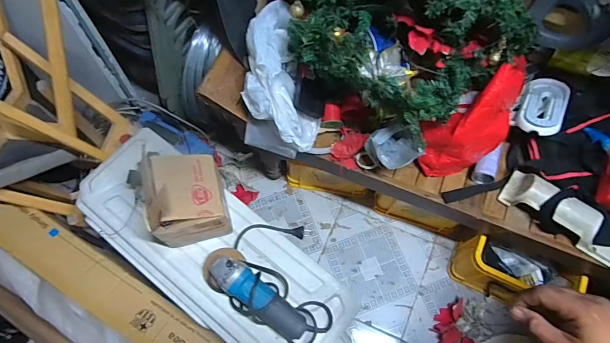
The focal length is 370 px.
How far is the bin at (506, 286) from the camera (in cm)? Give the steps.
Edge pixels: (460, 242), (585, 292)
Physical size ≈ 49.3 cm
Apparent size = √((585 − 460)² + (292 − 242)²) = 135 px
Distance = focal length × physical size / apparent size = 370 × 49.3 / 135 = 135.1 cm
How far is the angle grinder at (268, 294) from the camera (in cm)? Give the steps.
Edge pixels: (208, 258), (328, 331)
Physical size ≈ 32.1 cm
Apparent size = √((328 − 208)² + (331 − 258)²) = 140 px
Distance = focal length × physical size / apparent size = 370 × 32.1 / 140 = 84.8 cm
